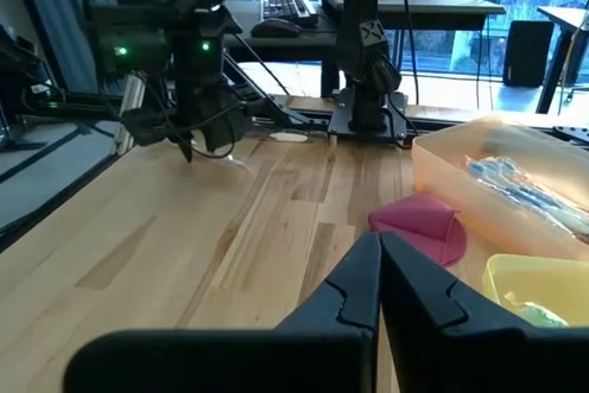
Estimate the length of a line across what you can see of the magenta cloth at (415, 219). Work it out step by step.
Real size ≈ 9.9 cm
Edges: (386, 205), (466, 245)
Size in pixels = sqrt((466 - 386)^2 + (245 - 205)^2) = 89 px
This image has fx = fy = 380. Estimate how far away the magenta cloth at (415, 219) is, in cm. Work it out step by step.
Distance from the camera = focal length * real size / size in pixels = 380 * 9.9 / 89 = 42.3 cm
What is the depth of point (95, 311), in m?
0.334
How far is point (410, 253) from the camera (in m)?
0.087
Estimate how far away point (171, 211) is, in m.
0.459
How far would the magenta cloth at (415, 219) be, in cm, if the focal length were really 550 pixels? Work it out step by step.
Distance from the camera = focal length * real size / size in pixels = 550 * 9.9 / 89 = 61.2 cm
